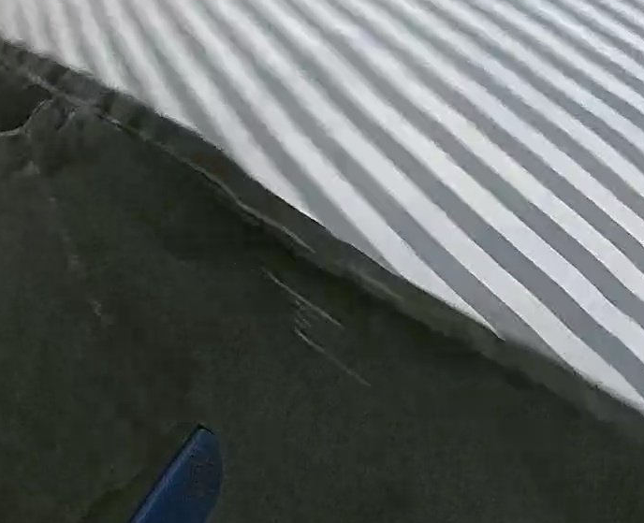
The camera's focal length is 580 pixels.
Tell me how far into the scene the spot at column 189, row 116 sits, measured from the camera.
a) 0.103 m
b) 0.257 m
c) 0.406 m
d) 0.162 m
b
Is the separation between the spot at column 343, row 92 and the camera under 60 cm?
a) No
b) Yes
b
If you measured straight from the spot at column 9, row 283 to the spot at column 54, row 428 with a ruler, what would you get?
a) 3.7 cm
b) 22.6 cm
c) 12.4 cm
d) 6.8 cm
d
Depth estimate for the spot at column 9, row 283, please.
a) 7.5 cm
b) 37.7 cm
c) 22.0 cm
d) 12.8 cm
c
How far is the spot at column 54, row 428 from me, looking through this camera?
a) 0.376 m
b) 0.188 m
b
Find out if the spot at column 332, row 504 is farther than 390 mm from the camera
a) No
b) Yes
a
